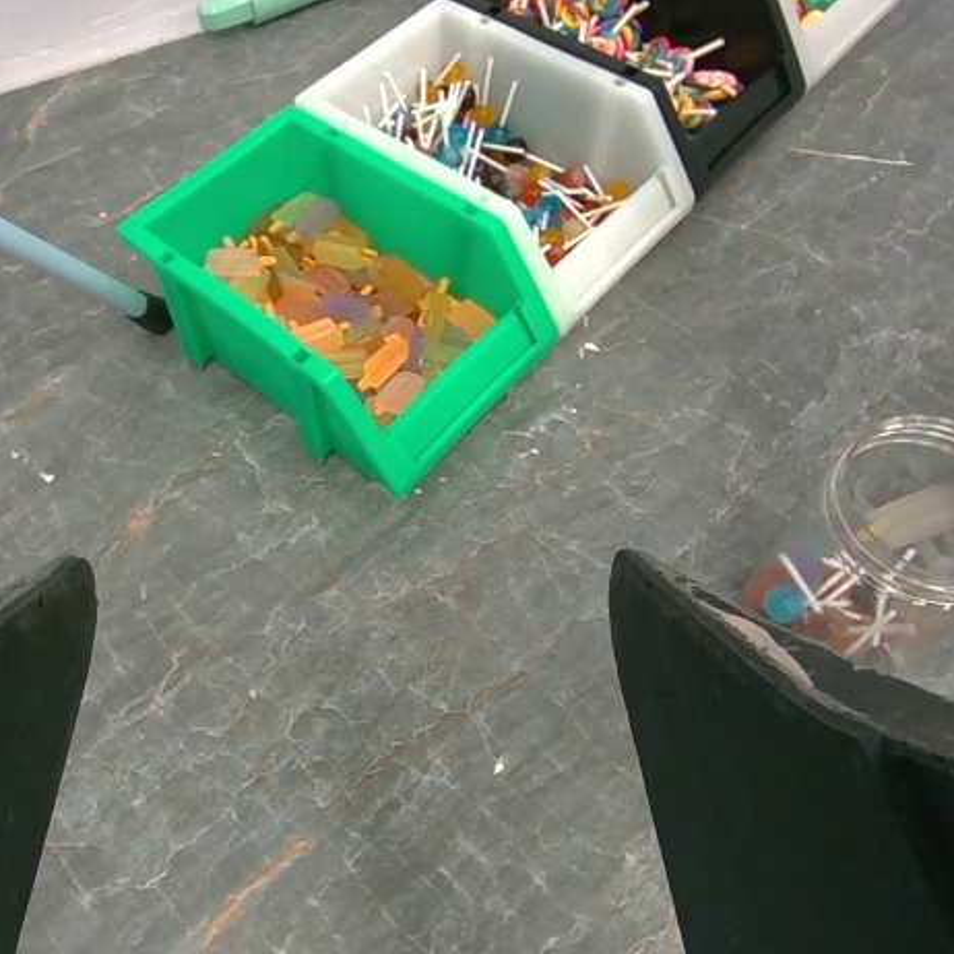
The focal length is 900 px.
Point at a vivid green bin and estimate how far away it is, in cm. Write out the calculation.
Location: (426, 226)
Opposite edges: (212, 161), (477, 418)
Size in the image = √((477 − 212)² + (418 − 161)²) = 369 px
Physical size ≈ 18.4 cm
Depth = focal length × physical size ÷ size in the image = 900 × 18.4 ÷ 369 = 44.9 cm
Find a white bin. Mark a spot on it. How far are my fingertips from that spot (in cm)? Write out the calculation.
Where the fingertips would meet: at (347, 573), depth ≈ 14.9 cm
White bin: at (585, 118), depth ≈ 47.9 cm
Forward = object depth − fingertip depth = 47.9 − 14.9 = 33.0 cm
Right of the fingertips ≈ 12.4 cm
Down from the fingertips ≈ -20.3 cm
Total distance = √(forward² + right² + down²) = √(33.0² + 12.4² + (-20.3)²) = 40.7 cm
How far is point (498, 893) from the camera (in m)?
0.335
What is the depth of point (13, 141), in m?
0.587
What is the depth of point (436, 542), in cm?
41.3
